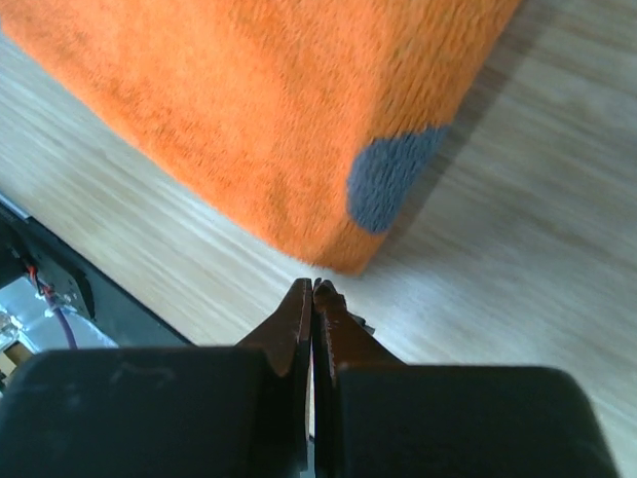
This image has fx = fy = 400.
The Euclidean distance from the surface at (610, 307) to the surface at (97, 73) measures 171 mm.
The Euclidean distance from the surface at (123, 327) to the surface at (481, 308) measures 314 mm.
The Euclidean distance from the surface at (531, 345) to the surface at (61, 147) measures 249 mm.
